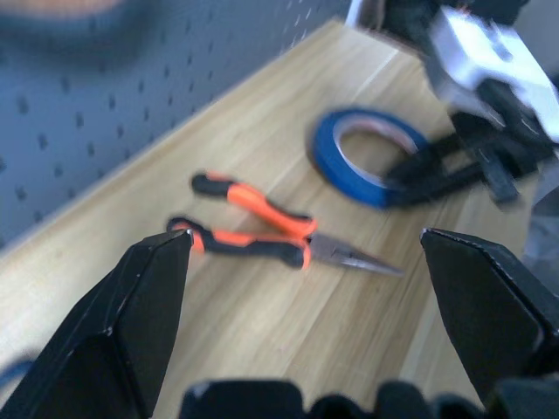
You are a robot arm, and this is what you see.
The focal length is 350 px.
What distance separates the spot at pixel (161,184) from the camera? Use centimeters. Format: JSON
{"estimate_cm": 25.5}
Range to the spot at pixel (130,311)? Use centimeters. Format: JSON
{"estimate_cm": 6.5}
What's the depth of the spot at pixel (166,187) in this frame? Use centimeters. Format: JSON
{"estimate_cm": 25.5}
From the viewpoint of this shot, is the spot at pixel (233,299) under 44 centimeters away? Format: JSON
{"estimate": true}
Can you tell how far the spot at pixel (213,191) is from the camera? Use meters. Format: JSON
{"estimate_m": 0.245}
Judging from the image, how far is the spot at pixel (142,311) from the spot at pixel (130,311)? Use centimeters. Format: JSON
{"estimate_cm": 0.5}
